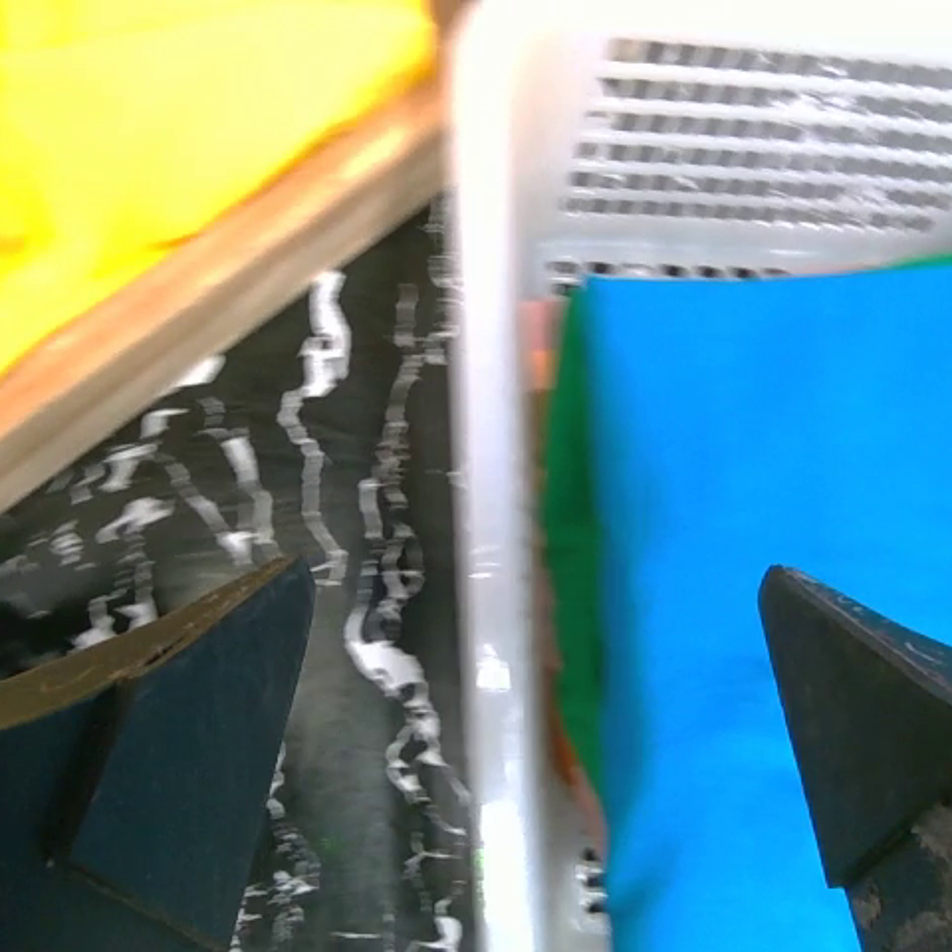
Q: How far from the camera would you say the basket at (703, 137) is? Use a full sentence.
A: From where the picture was taken, the basket is about 28.7 cm away.
Q: How far apart are the jaw tips and the green garment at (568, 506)? Use a full sentence.
A: Distance from the claw tips to the green garment is estimated at 9.9 cm.
Q: How far to go forward till I'm level with the blue cloth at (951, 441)? Use a full sentence.
A: The fingertips would come level with the blue cloth after a forward move of 8.1 cm.
Q: Find the left/right offset of the blue cloth relative to the tips of the gripper. Use a full sentence.
A: The TCP must translate sideways to align with the blue cloth, by 12.4 cm right.
